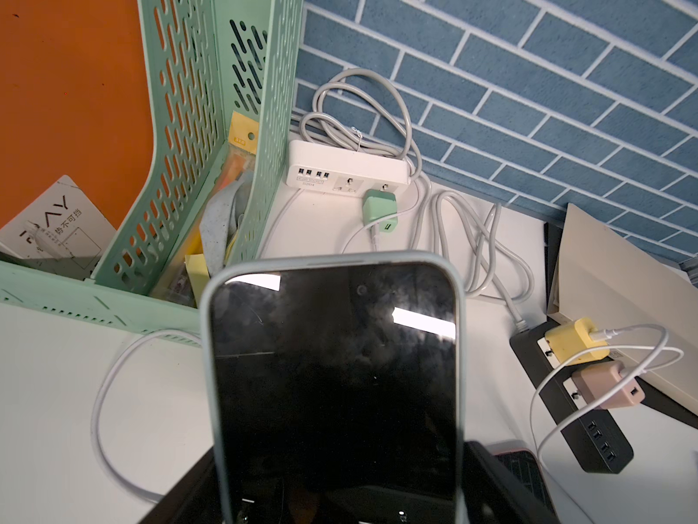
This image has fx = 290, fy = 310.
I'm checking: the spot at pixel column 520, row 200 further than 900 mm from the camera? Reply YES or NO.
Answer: NO
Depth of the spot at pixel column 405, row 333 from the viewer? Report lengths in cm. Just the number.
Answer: 8.0
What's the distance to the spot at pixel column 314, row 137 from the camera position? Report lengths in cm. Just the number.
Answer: 43.7
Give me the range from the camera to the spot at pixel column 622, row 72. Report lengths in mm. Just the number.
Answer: 366
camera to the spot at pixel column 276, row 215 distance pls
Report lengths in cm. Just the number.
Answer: 36.9
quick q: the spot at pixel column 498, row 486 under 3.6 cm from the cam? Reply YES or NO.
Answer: NO
